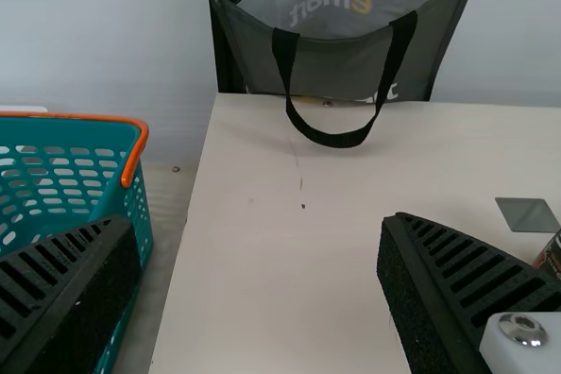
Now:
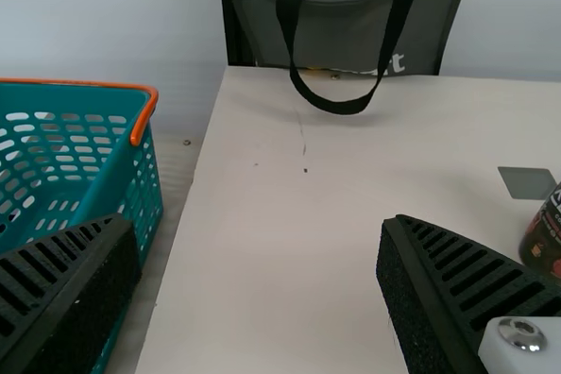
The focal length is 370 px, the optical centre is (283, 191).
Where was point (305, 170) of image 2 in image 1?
[302, 206]
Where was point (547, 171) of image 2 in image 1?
[543, 201]
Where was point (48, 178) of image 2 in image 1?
[30, 212]
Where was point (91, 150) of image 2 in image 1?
[76, 183]
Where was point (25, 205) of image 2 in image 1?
[5, 242]
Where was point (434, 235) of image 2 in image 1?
on the gripper
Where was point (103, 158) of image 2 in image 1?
[89, 190]
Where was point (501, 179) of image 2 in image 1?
[499, 211]
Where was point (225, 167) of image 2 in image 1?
[219, 204]
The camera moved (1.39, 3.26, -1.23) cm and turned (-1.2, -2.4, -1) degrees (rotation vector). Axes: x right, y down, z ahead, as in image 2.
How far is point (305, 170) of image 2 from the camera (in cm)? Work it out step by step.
In image 1: (302, 206)
Lens distortion: small
Without the rotation = (302, 206) rotated by (1.2, 2.4, 1) degrees = (317, 199)
Parallax in y = 199 - 170 = 29 px
Pixels from centre = 199 - 191 = 8 px
Depth = (focal length * move down - pixels from centre * move ahead) / parallax = (370 * 3.26 - 8 * (-1.23)) / 29 = (1206.2 - (-9.84)) / 29 = 1216.04 / 29 = 41.9 cm
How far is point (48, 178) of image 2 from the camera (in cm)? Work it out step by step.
In image 1: (30, 212)
Lens distortion: small
Without the rotation = (30, 212) rotated by (1.2, 2.4, 1) degrees = (52, 200)
Parallax in y = 200 - 178 = 22 px
Pixels from centre = 200 - 191 = 9 px
Depth = (focal length * move down - pixels from centre * move ahead) / parallax = (370 * 3.26 - 9 * (-1.23)) / 22 = (1206.2 - (-11.07)) / 22 = 1217.27 / 22 = 55.3 cm
